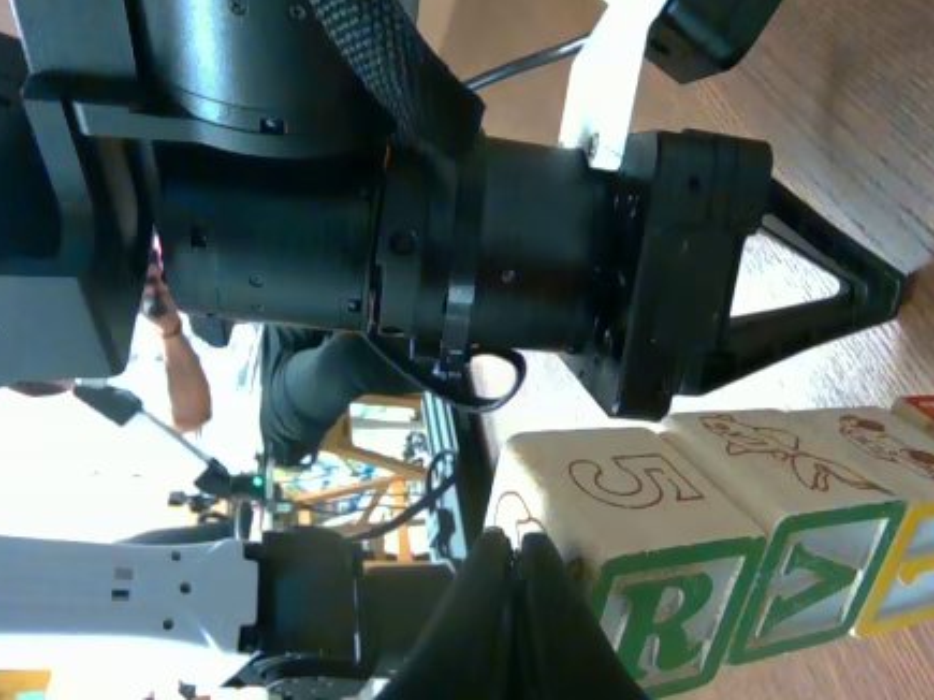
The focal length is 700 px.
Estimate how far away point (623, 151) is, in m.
0.17
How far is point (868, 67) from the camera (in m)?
0.24
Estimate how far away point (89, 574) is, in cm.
33.4
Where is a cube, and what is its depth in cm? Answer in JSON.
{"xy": [769, 460], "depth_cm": 11.8}
